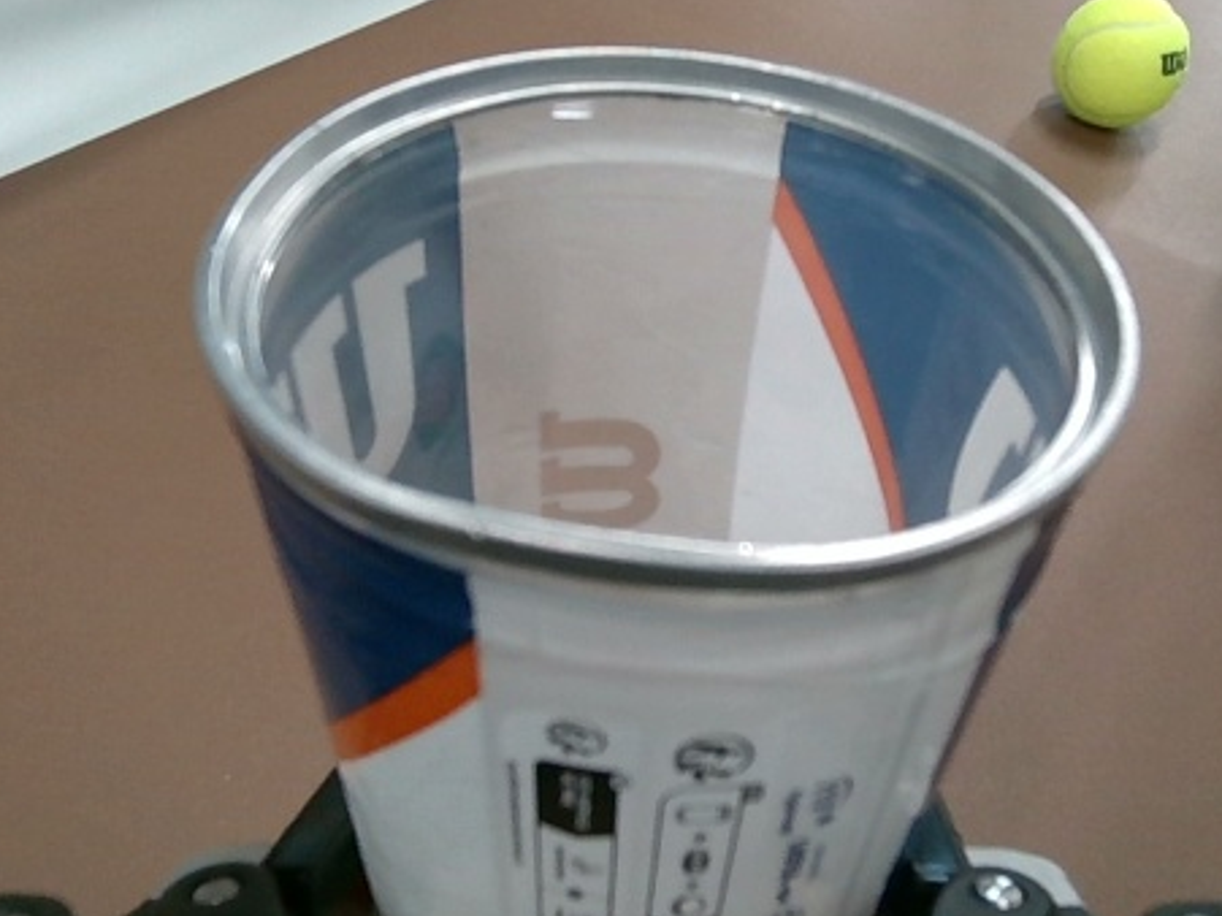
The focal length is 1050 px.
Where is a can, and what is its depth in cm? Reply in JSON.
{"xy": [640, 575], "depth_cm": 7.3}
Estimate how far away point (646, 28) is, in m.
0.591
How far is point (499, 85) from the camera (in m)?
0.125
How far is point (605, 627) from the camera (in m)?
0.076
